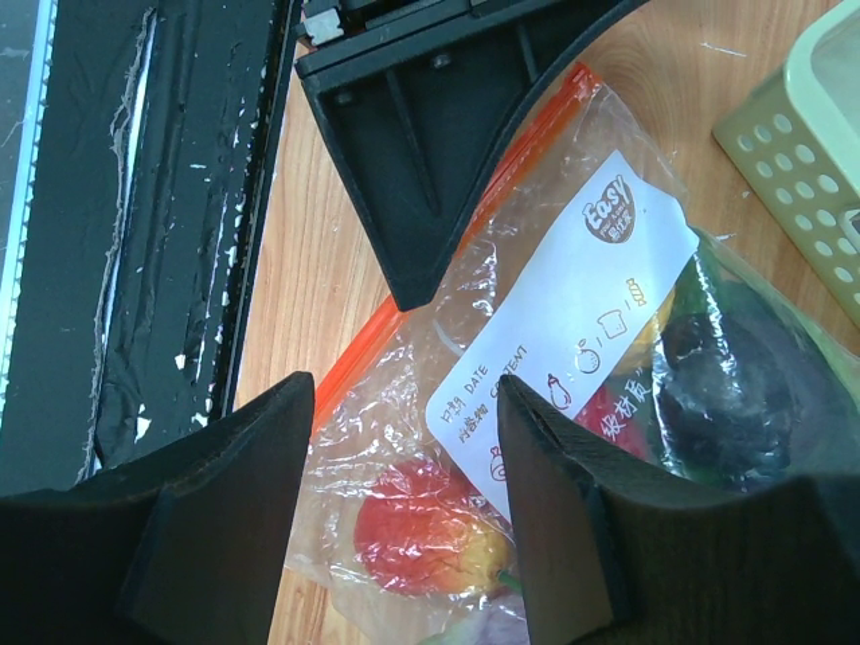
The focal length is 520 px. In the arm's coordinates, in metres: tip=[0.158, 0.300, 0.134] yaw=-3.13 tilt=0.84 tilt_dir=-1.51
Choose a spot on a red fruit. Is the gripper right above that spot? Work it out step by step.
Red fruit: at (422, 540)
Going straight down, the gripper lands at: (426, 350)
Gap right in the image ~ 0.002 m
Gap up in the image ~ -0.074 m
Image right, in the arm's axes = (cos(yaw), sin(yaw)) = (cos(-3.13), sin(-3.13)) = (-1.000, -0.012)
Image up, in the arm's axes = (-sin(yaw), cos(yaw)) = (0.012, -1.000)
Move = gap right * image right + gap up * image up = 0.002 * (-1.000, -0.012) + (-0.074) * (0.012, -1.000) = (-0.003, 0.074) m
Goal = tip + move = (0.158, 0.300) + (-0.003, 0.074) = (0.155, 0.374) m
Distance to move = sqrt((-0.003)**2 + 0.074**2) = 0.074 m
Lined up (within 0.02 m)? 0.074 >= 0.02, so no
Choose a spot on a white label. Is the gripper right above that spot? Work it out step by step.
White label: at (605, 268)
Going straight down, the gripper lands at: (426, 350)
Gap right in the image ~ 0.071 m
Gap up in the image ~ 0.037 m
Image right, in the arm's axes = (cos(yaw), sin(yaw)) = (cos(-3.13), sin(-3.13)) = (-1.000, -0.012)
Image up, in the arm's axes = (-sin(yaw), cos(yaw)) = (0.012, -1.000)
Move = gap right * image right + gap up * image up = 0.071 * (-1.000, -0.012) + 0.037 * (0.012, -1.000) = (-0.071, -0.038) m
Goal = tip + move = (0.158, 0.300) + (-0.071, -0.038) = (0.087, 0.262) m
Distance to move = sqrt((-0.071)**2 + (-0.038)**2) = 0.081 m
Lined up (within 0.02 m)? 0.081 >= 0.02, so no
